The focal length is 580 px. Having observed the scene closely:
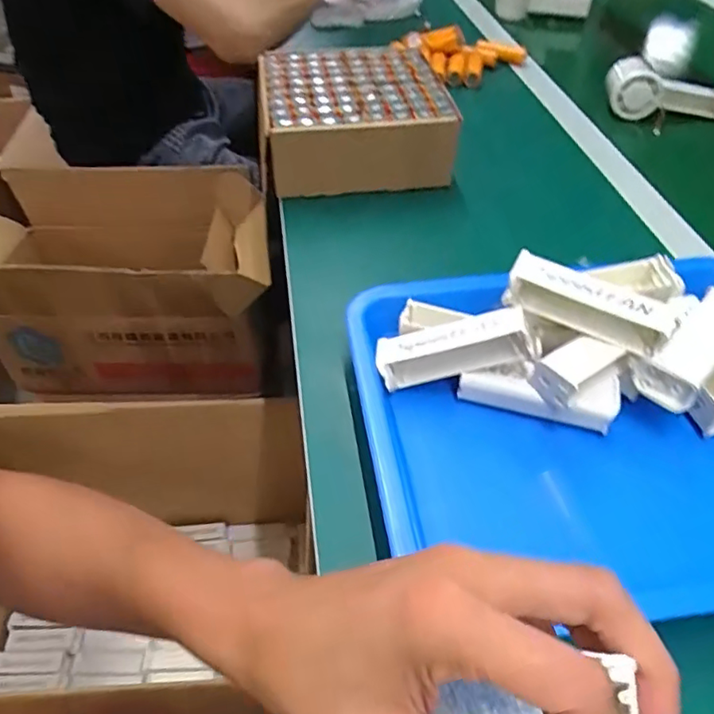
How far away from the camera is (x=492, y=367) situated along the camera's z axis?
38.5 cm

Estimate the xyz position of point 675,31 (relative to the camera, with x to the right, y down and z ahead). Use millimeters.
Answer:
(1190, -1217, 2166)

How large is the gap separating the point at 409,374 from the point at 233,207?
2.009 feet

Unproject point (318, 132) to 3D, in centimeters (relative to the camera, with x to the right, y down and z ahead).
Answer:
(-3.6, -21.2, 54.6)

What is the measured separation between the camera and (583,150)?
2.158ft

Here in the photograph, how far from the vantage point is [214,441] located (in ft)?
2.681

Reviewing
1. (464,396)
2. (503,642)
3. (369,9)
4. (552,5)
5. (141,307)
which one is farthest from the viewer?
(369,9)

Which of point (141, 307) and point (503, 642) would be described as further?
point (141, 307)

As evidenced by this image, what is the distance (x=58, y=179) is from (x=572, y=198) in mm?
779

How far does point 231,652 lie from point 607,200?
0.609m

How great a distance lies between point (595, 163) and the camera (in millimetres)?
657

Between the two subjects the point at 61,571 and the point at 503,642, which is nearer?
the point at 503,642

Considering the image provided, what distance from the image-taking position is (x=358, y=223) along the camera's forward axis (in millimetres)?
617

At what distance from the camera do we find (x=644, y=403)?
40.3 centimetres

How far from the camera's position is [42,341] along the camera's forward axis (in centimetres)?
84.7

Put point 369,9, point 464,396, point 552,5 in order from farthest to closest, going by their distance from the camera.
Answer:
1. point 369,9
2. point 552,5
3. point 464,396

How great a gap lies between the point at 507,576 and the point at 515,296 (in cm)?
22.4

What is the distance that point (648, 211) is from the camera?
0.636m

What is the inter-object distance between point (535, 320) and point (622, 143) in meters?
0.540

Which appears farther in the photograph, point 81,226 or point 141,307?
point 81,226

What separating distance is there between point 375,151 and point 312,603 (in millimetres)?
474

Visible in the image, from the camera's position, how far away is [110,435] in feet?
2.684

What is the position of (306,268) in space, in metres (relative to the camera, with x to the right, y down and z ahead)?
(-0.055, -0.097, 0.634)
